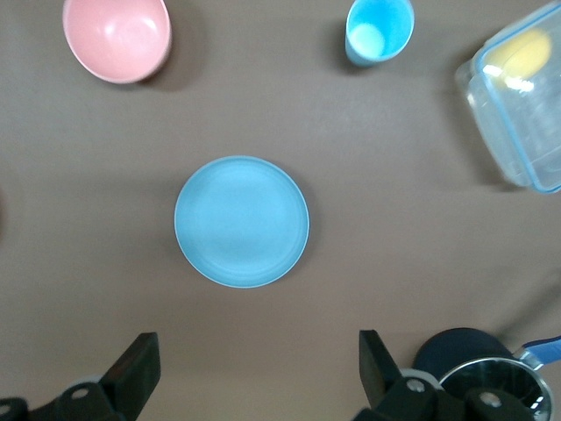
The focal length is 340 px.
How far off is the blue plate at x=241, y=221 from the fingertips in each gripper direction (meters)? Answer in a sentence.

Relative to the jaws and in their own frame, the blue plate at x=241, y=221 is 0.049 metres to the left, 0.004 metres up and 0.360 metres forward.

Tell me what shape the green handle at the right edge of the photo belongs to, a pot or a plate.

The handle is blue, on a pot.

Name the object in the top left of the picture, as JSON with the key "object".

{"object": "pink bowl"}

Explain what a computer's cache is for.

A cache keeps frequently used data close at hand so the computer can get to it faster.

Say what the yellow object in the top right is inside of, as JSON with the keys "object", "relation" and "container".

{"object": "yellow object", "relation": "in", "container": "clear container"}

